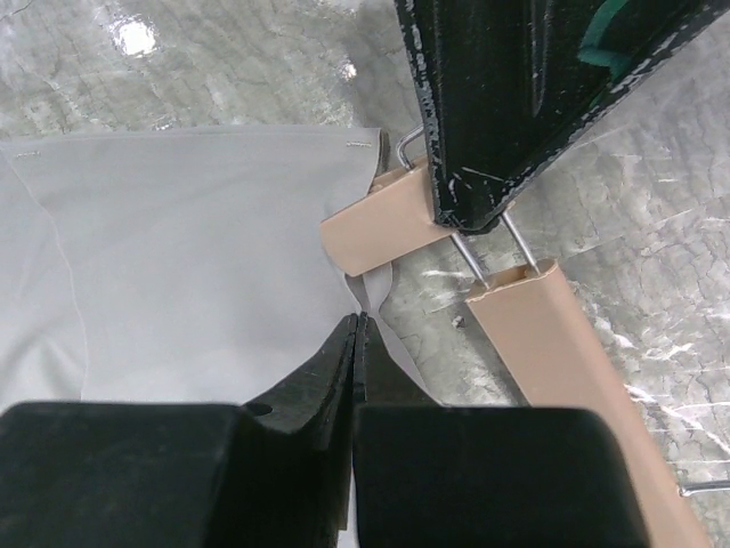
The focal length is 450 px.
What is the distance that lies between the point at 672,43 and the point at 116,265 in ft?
0.557

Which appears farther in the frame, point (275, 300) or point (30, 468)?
point (275, 300)

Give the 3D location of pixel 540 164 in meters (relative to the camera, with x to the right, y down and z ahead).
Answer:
(0.037, -0.023, 0.098)

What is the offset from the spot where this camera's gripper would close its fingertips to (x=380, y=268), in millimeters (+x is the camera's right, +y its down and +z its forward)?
(8, -19, 15)

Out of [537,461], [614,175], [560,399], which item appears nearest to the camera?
[537,461]

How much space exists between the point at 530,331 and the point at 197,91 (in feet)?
0.443

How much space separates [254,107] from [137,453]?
14.3cm

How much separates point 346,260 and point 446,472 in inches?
4.28

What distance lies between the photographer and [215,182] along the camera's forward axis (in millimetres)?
158

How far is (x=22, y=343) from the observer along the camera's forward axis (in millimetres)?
163

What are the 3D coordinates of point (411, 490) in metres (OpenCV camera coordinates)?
(0.003, 0.015, 0.030)

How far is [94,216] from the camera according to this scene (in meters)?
0.157

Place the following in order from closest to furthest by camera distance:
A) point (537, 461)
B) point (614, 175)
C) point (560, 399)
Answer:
point (537, 461)
point (560, 399)
point (614, 175)

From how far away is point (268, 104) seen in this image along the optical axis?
155 millimetres

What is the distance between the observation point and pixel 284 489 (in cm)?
5.0

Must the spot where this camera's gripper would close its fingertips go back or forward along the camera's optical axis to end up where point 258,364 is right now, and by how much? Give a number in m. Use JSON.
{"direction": "forward", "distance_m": 0.019}

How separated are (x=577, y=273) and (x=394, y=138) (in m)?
0.085

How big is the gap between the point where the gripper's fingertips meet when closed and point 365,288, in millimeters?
20

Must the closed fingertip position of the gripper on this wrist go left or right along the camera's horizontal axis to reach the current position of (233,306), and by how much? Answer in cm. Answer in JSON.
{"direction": "left", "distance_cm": 4.6}

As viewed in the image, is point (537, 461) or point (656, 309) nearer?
point (537, 461)

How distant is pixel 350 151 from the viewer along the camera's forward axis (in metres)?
0.158

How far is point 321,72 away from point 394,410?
14.5 centimetres

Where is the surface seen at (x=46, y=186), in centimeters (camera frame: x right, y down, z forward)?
(-11.4, -3.0, 15.5)

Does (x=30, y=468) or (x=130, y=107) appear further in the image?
(x=130, y=107)

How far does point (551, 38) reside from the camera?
83 mm

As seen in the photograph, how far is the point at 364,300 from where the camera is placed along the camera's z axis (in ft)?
0.544

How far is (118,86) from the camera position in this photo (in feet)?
0.497
